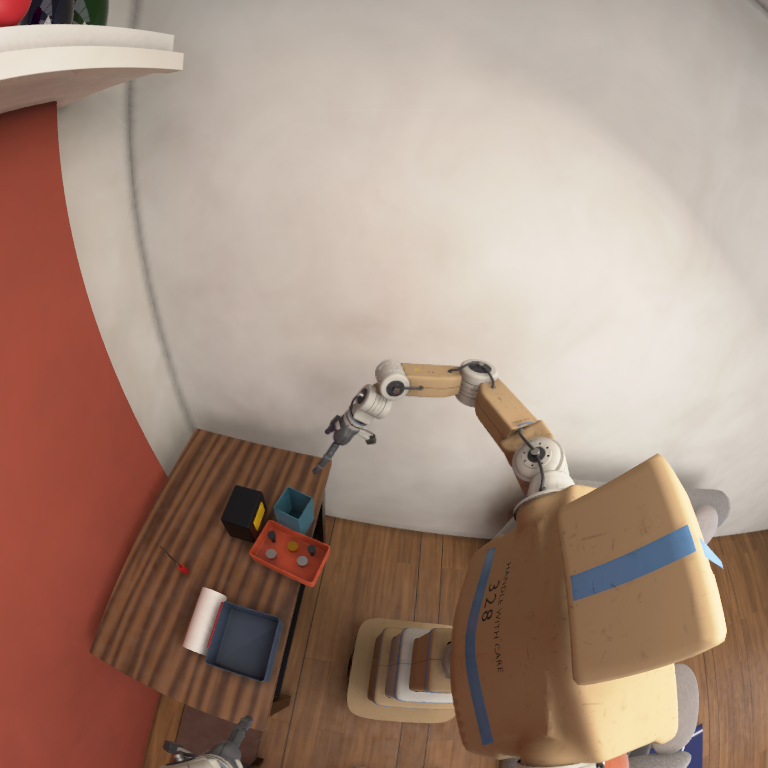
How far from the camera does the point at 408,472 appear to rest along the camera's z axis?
5.142ft

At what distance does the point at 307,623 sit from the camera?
1.461m

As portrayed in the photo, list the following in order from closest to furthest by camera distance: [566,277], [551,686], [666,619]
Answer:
[666,619], [551,686], [566,277]

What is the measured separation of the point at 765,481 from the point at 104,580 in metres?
3.812

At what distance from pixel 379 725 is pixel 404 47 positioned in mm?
2456

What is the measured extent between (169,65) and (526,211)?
0.892 meters

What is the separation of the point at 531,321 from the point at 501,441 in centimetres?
53.7

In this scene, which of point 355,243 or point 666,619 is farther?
point 355,243

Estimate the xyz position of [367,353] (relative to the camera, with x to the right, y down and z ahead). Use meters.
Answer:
(-0.055, -0.101, 1.160)

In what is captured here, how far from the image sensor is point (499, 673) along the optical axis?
352 mm

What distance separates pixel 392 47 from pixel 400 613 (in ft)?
7.341

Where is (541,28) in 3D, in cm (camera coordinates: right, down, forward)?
(37.2, -83.9, 45.7)

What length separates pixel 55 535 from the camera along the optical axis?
0.592 m

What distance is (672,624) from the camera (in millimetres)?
145

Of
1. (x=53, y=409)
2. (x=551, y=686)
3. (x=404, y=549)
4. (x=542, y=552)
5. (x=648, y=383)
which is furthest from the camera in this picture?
(x=404, y=549)

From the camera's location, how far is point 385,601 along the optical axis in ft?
5.283

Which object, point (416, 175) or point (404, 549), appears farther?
point (404, 549)

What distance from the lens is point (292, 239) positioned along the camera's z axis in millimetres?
924

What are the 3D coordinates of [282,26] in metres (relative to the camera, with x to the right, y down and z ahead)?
(-0.252, -0.887, 0.517)

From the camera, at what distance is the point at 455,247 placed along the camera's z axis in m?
0.888

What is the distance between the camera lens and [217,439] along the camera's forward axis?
4.272 ft

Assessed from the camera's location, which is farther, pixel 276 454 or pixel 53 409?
pixel 276 454

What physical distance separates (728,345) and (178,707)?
289.1 centimetres
